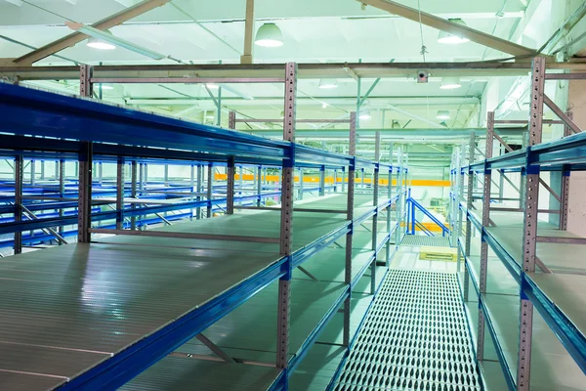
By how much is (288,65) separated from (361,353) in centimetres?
302

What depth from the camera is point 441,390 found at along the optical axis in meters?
3.91

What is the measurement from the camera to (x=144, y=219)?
7.85 m

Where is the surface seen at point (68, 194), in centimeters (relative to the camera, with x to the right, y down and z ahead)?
(-348, -2, 750)

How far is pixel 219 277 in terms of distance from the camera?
6.86 ft

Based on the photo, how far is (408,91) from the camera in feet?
38.9

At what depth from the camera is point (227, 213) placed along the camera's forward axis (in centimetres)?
496

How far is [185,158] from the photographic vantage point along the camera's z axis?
175 inches

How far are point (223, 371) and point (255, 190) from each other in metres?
7.08

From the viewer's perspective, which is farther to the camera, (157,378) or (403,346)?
(403,346)

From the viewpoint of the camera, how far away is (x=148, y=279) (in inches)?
78.8

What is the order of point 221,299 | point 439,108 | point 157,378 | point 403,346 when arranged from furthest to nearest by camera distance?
point 439,108
point 403,346
point 157,378
point 221,299

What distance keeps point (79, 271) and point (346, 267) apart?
306 cm

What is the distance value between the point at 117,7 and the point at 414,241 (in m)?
8.04

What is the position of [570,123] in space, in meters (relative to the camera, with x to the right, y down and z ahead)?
(1.70, -0.44, 2.96)

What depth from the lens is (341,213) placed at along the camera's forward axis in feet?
18.0

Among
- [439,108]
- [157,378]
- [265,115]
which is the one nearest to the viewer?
[157,378]

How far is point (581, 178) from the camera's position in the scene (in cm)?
527

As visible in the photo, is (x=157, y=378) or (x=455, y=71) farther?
(x=455, y=71)

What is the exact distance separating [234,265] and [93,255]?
2.40 ft

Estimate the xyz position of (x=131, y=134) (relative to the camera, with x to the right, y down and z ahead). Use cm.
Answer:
(-45, -17, 135)

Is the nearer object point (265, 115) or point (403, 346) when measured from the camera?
point (403, 346)

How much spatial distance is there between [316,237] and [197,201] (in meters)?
3.11
